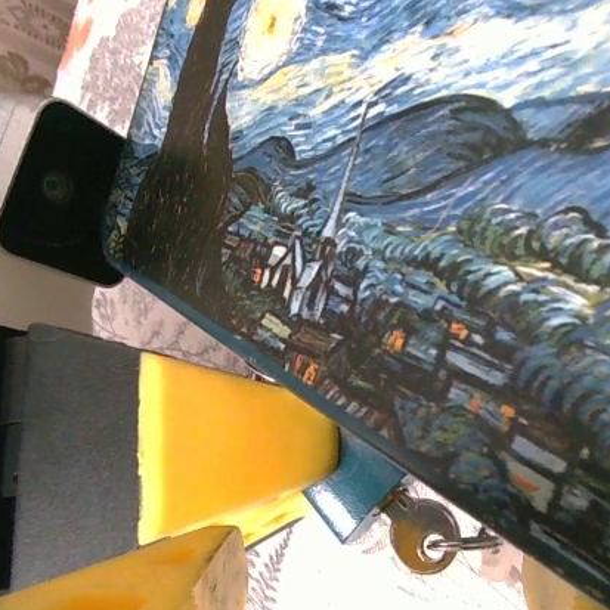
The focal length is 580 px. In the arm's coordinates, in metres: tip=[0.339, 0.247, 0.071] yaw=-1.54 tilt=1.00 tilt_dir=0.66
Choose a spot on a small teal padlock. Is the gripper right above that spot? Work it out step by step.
Small teal padlock: at (343, 504)
Spot straight below the gripper: (452, 545)
Offset right in the picture ≈ -0.020 m
Offset up in the picture ≈ 0.008 m
Picture right, in the arm's axes = (cos(yaw), sin(yaw)) = (cos(-1.54), sin(-1.54)) = (0.031, -1.000)
Picture up, in the arm's axes = (-sin(yaw), cos(yaw)) = (1.000, 0.031)
Move = offset right * picture right + offset up * picture up = -0.020 * (0.031, -1.000) + 0.008 * (1.000, 0.031) = (0.007, 0.020) m
Goal = tip + move = (0.339, 0.247) + (0.007, 0.020) = (0.346, 0.267) m
Distance to move = sqrt(0.007^2 + 0.020^2) = 0.021 m
Lined up (within 0.02 m)? 0.021 >= 0.02, so no
